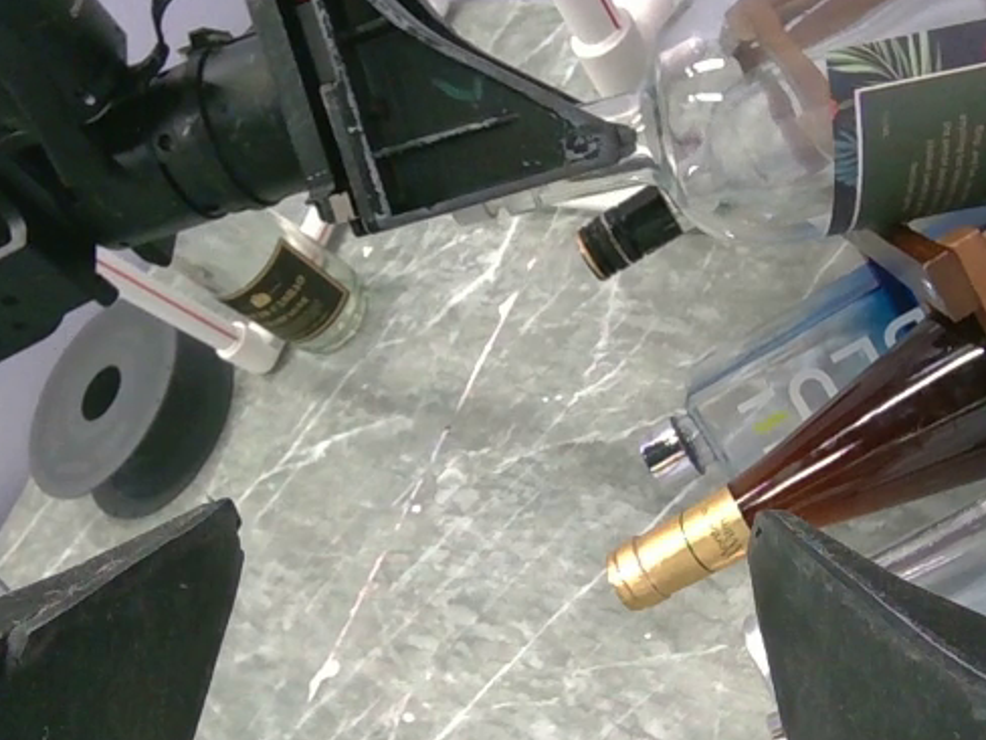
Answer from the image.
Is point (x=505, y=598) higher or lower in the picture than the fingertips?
Point (x=505, y=598) is lower in the picture.

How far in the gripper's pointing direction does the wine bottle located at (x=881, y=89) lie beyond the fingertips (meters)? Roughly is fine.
Around 0.15m to go.

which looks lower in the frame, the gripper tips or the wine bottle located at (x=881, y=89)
The gripper tips are lower in the frame.

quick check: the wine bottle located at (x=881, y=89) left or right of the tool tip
Confirmed: right.

